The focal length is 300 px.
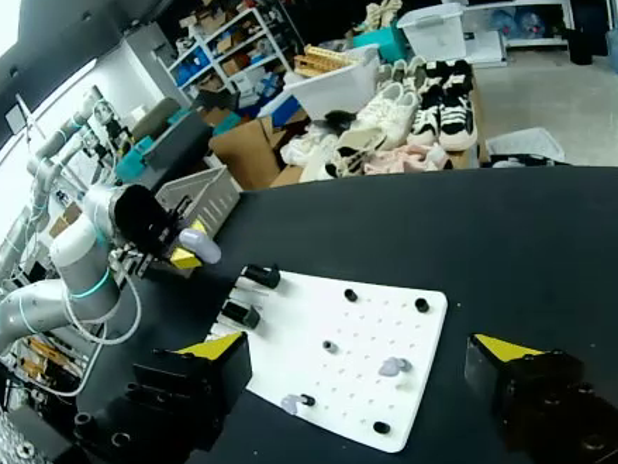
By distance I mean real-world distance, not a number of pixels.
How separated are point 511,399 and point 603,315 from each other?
0.228 meters

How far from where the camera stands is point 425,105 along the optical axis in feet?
2.737

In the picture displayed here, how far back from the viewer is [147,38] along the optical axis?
12.885 ft

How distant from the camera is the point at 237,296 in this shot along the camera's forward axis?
41.7 centimetres

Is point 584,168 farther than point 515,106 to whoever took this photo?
No

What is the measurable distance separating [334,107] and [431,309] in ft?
3.877

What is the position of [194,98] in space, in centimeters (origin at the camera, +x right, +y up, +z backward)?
(-203.0, 223.7, -446.7)

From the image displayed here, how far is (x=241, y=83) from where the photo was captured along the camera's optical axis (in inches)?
141.30

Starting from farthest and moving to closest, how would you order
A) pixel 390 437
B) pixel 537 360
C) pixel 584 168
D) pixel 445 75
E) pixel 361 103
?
pixel 361 103, pixel 445 75, pixel 584 168, pixel 390 437, pixel 537 360

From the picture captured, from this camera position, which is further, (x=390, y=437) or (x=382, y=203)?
(x=382, y=203)

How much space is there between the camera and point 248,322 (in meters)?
0.339

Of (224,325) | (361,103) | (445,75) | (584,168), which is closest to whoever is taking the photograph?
(584,168)

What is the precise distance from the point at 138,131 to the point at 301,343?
3837 millimetres

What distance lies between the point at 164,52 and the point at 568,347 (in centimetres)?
595.7

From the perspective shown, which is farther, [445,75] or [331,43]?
[331,43]

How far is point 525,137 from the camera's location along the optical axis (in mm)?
1262

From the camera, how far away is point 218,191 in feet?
1.948

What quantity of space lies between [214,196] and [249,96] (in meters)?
3.451

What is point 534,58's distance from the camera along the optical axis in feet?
5.833

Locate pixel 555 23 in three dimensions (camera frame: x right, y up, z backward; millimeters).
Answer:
(2127, 1954, -1476)

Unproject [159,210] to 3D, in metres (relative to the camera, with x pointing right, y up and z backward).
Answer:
(-0.218, 0.029, -0.393)

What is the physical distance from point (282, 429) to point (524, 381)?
0.280m

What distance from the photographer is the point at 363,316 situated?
29.2cm
